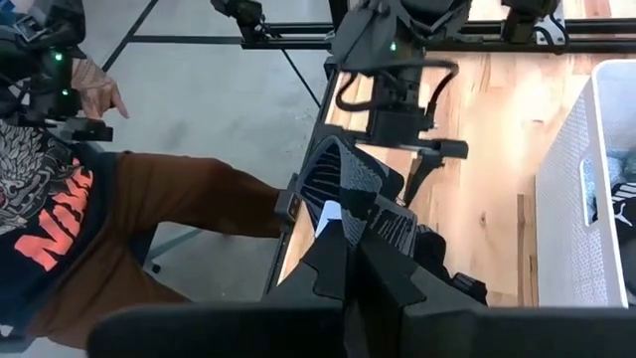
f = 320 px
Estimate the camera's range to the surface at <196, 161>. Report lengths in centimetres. 93.4 centimetres
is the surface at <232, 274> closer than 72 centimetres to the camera no
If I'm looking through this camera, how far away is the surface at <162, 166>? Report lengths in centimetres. 89.8 centimetres
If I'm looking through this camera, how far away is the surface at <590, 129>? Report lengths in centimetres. 34.0 centimetres
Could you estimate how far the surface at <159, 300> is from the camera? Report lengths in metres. 0.835 metres
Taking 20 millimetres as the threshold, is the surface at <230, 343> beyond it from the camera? yes
